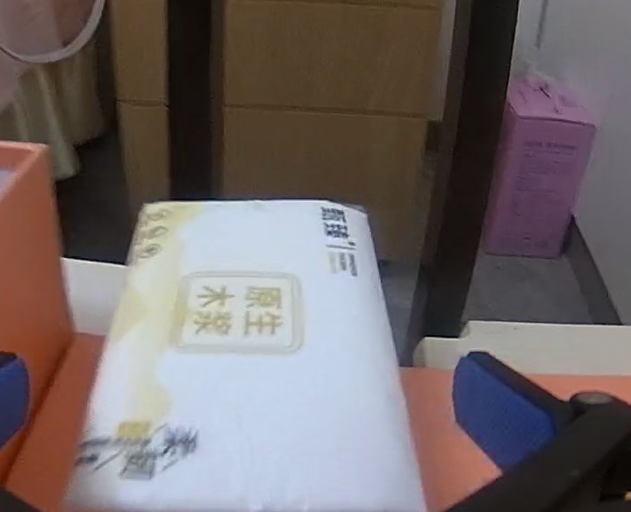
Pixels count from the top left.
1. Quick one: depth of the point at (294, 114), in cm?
81.7 centimeters
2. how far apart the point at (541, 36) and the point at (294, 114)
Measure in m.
0.619 meters
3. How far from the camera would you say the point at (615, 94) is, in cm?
85.2 centimeters
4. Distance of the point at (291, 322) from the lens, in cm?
18.8 centimeters
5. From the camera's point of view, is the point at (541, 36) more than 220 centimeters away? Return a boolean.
false
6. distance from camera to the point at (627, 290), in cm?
81.1 centimeters
